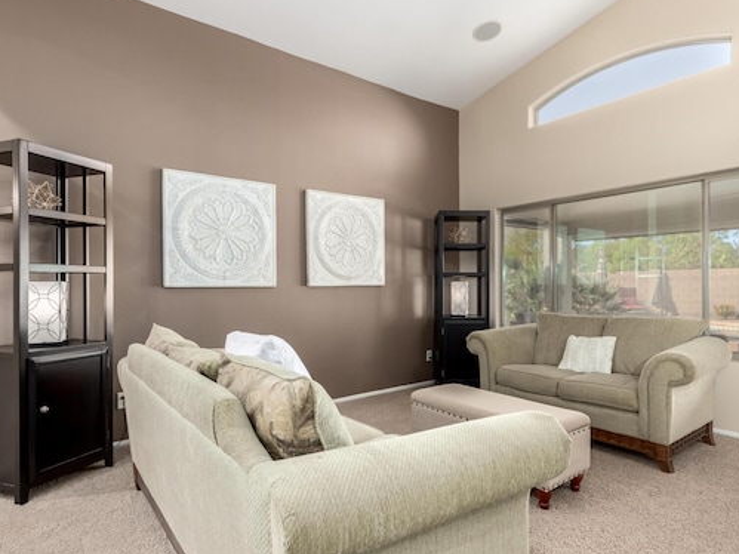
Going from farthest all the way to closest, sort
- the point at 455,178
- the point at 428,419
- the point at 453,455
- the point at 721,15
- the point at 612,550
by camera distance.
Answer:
the point at 455,178 > the point at 721,15 > the point at 428,419 > the point at 612,550 > the point at 453,455

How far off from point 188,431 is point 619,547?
6.06ft

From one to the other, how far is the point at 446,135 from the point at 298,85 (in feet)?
6.54

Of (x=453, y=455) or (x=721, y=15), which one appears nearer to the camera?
(x=453, y=455)

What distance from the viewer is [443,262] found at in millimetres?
5131

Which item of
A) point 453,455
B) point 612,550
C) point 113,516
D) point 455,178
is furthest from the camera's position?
point 455,178

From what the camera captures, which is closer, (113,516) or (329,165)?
(113,516)

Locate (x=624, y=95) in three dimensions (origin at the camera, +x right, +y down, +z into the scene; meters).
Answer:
(2.30, -1.64, 4.14)

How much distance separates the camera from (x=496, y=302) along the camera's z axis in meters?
5.33

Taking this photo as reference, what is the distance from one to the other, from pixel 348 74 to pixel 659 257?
3372 millimetres

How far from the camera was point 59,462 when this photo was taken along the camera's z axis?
2688 millimetres

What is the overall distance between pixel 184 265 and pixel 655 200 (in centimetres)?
399

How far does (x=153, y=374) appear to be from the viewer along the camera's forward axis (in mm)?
1892

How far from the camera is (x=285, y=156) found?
167 inches

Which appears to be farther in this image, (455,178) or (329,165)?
(455,178)

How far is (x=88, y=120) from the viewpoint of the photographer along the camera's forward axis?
3.31m

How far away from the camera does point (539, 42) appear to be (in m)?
4.55

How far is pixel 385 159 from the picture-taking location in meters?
4.96

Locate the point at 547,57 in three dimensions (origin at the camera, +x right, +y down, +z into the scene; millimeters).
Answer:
(1819, -2243, 4719)

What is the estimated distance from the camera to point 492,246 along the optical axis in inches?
210

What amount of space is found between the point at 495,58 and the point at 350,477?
4.69 metres

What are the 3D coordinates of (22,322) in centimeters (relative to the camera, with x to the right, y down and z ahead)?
(-183, 24, 255)

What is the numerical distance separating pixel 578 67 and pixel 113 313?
4551 mm
